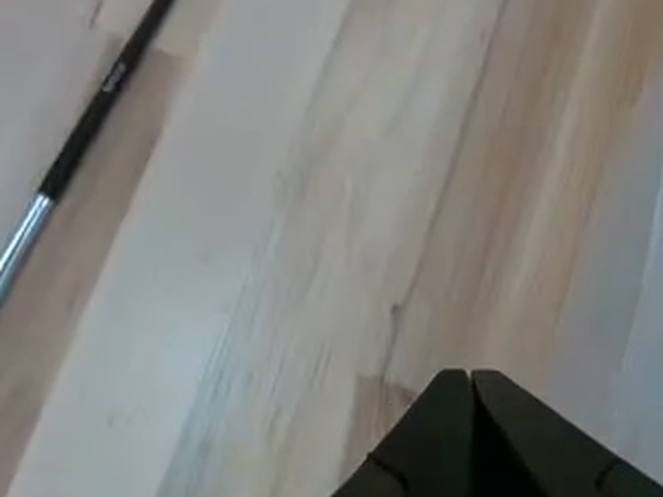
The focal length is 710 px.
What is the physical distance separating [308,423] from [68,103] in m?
0.139

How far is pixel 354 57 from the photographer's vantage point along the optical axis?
26.2 centimetres

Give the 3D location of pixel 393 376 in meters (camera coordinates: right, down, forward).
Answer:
(0.021, 0.043, 0.234)

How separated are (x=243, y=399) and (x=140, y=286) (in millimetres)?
51

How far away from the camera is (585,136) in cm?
25.3

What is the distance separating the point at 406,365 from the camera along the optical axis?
0.770 ft

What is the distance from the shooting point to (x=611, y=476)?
0.066m

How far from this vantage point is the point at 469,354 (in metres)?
0.235

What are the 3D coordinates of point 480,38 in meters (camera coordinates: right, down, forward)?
(0.056, -0.078, 0.263)

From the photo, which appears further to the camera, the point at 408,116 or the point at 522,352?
the point at 408,116

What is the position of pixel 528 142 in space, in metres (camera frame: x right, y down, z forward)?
(0.072, -0.038, 0.253)

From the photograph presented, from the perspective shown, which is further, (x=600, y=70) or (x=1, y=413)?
(x=600, y=70)

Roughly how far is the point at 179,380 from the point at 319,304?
0.052 m

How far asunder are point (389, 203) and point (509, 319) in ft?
0.190

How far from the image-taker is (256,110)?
0.257 m

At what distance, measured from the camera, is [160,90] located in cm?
26.0

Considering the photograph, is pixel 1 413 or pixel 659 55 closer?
pixel 1 413

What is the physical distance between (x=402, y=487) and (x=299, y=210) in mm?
186

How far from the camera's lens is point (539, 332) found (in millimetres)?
236

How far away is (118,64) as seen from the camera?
0.259m

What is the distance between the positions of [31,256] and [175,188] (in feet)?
0.169
